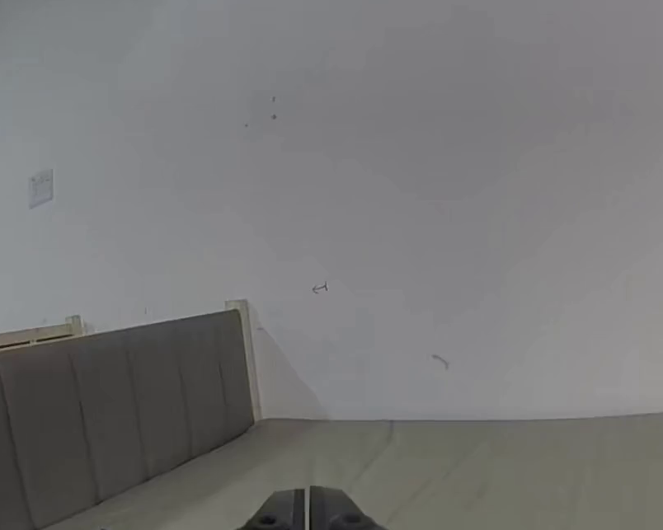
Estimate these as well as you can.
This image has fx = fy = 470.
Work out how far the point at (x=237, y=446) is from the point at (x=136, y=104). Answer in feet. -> ~4.3 feet.
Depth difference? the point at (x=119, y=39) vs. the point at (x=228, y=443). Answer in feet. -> ~1.6 feet.
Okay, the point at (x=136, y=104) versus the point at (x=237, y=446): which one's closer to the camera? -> The point at (x=237, y=446).
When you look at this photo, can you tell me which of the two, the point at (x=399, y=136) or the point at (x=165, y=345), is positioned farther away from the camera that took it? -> The point at (x=399, y=136).
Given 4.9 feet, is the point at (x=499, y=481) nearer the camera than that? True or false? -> True.
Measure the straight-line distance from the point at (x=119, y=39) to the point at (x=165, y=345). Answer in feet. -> ~4.6 feet.
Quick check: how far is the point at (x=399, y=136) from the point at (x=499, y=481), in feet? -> ~3.0 feet.
